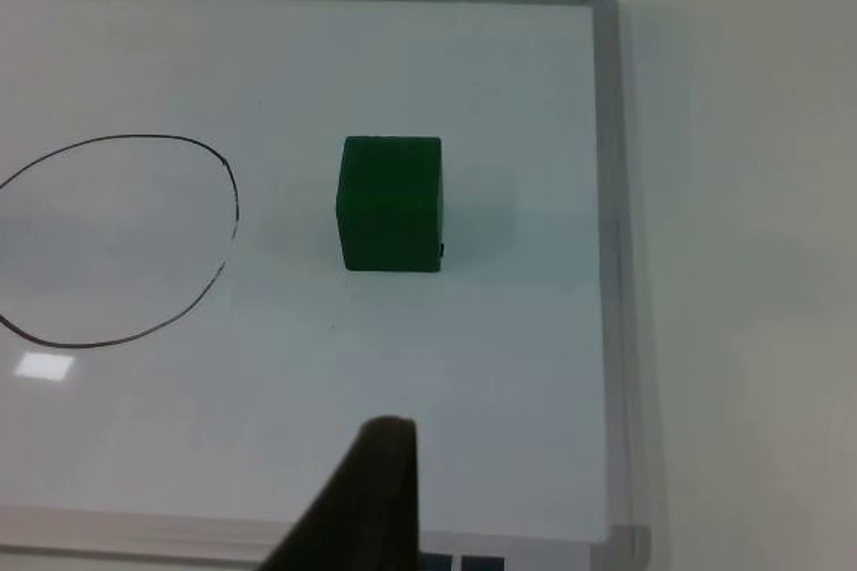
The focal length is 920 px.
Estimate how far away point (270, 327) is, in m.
0.450
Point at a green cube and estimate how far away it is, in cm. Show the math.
Pixel: (392, 203)
Endpoints: (389, 137), (389, 270)
Size in pixels = 270 - 137 = 133 px
Actual size ≈ 6.7 cm
Depth = focal length · actual size / size in pixels = 920 · 6.7 / 133 = 46.3 cm
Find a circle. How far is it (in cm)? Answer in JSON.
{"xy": [102, 238], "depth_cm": 49.2}
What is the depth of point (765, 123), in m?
0.531
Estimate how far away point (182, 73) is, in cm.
57.6
